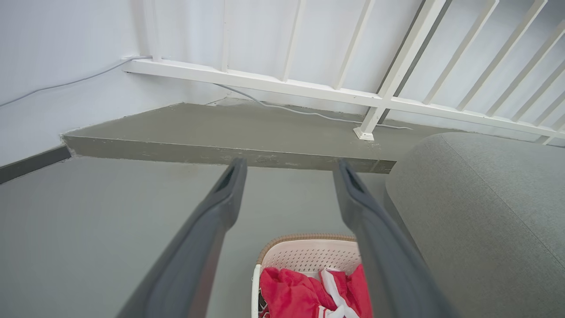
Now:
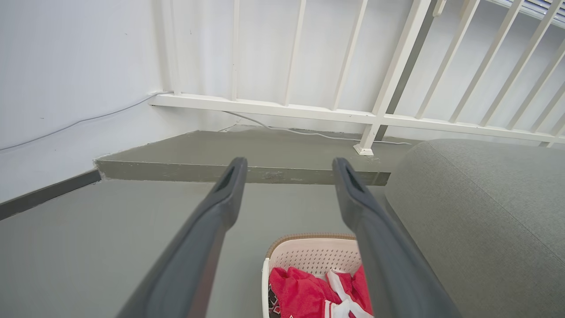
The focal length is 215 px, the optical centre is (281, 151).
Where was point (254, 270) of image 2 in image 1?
[243, 269]
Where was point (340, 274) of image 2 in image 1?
[334, 274]
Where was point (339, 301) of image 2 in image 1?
[333, 306]
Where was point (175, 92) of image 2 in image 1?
[154, 57]
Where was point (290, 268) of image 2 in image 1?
[283, 270]
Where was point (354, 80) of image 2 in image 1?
[361, 54]
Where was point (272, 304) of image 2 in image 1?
[261, 308]
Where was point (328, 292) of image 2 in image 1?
[322, 295]
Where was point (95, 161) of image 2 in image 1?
[62, 137]
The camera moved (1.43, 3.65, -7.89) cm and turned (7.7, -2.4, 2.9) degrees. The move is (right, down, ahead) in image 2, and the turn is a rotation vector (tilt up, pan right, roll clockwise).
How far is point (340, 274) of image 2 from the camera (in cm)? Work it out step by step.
In image 1: (334, 274)
Lens distortion: small
Corrected for the turn = (334, 274) rotated by (-7.7, 2.4, -2.9) degrees = (357, 314)
Parallax in y = 314 - 274 = 40 px
Pixels from centre = 314 - 151 = 163 px
Depth = (focal length × move down - pixels from centre × move ahead) / parallax = (215 × 3.65 - 163 × (-7.89)) / 40 = (784.75 - (-1286.07)) / 40 = 2070.82 / 40 = 51.8 cm
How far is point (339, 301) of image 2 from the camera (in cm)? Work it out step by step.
In image 1: (333, 306)
Lens distortion: small
Corrected for the turn = (333, 306) rotated by (-7.7, 2.4, -2.9) degrees = (359, 354)
Parallax in y = 354 - 301 = 53 px
Pixels from centre = 354 - 151 = 203 px
Depth = (focal length × move down - pixels from centre × move ahead) / parallax = (215 × 3.65 - 203 × (-7.89)) / 53 = (784.75 - (-1601.67)) / 53 = 2386.42 / 53 = 45.0 cm
